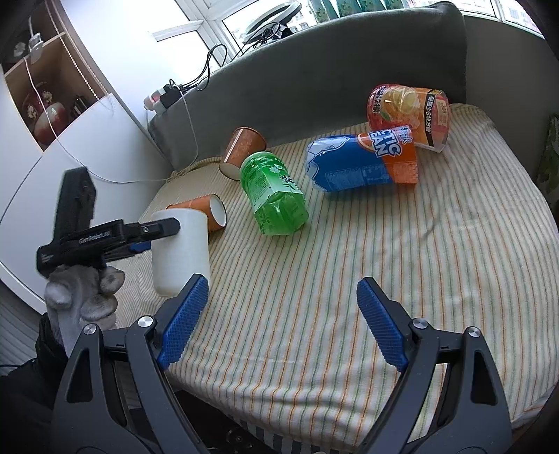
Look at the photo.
[request] Suppose the white paper cup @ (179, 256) gets flicked horizontally so it leaves the picture as soon as possible. Does it go right or left?
A) left B) right
[reply] A
[request] Counting the green bottle @ (276, 199) and the white paper cup, how many lie further left in the image than the white paper cup: none or one?
A) one B) none
[reply] B
